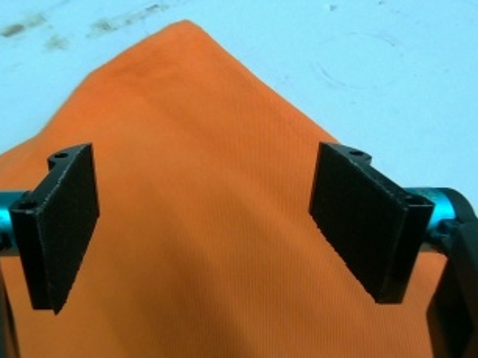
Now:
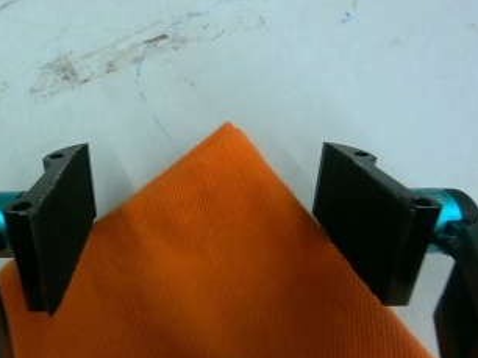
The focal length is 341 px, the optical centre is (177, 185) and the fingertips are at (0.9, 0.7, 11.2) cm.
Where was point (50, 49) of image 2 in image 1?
[94, 17]
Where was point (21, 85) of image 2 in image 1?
[81, 34]
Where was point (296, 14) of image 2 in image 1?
out of view
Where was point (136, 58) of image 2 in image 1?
[142, 16]
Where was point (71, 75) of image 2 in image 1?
[107, 27]
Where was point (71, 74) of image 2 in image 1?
[107, 26]
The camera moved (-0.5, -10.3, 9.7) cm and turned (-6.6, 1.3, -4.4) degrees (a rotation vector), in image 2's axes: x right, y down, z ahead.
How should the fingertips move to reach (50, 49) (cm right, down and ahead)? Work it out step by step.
In image 1: (94, 17)
Lens distortion: small
Corrected for the turn = (94, 17) rotated by (6.6, -1.3, 4.4) degrees = (95, -43)
Shift in y = -43 - 49 = -92 px
Pixels from centre = -43 - 185 = -228 px
Depth = (focal length * move down - pixels from centre * move ahead) / shift = (341 * (-10.3) - (-228) * 9.7) / (-92) = (-3512.3 - (-2211.6)) / (-92) = -1300.7 / (-92) = 14.1 cm
Right of the camera = (x - centre x) * depth / focal length = (50 - 177) * 14.1 / 341 = -5.3 cm
Down from the camera = (y - centre y) * depth / focal length = (49 - 185) * 14.1 / 341 = -5.6 cm
Offset = (right, down, depth) - fingertips = (-5.3, -5.6, 14.1) - (0.9, 0.7, 11.2) = (-6.2, -6.3, 2.9) cm
Between the fingers? no
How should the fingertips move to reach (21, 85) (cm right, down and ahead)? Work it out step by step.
In image 1: (81, 34)
Lens distortion: small
Corrected for the turn = (81, 34) rotated by (6.6, -1.3, 4.4) degrees = (81, -25)
Shift in y = -25 - 85 = -110 px
Pixels from centre = -25 - 185 = -210 px
Depth = (focal length * move down - pixels from centre * move ahead) / shift = (341 * (-10.3) - (-210) * 9.7) / (-110) = (-3512.3 - (-2037)) / (-110) = -1475.3 / (-110) = 13.4 cm
Right of the camera = (x - centre x) * depth / focal length = (21 - 177) * 13.4 / 341 = -6.1 cm
Down from the camera = (y - centre y) * depth / focal length = (85 - 185) * 13.4 / 341 = -3.9 cm
Offset = (right, down, depth) - fingertips = (-6.1, -3.9, 13.4) - (0.9, 0.7, 11.2) = (-7.0, -4.6, 2.2) cm
Between the fingers? no
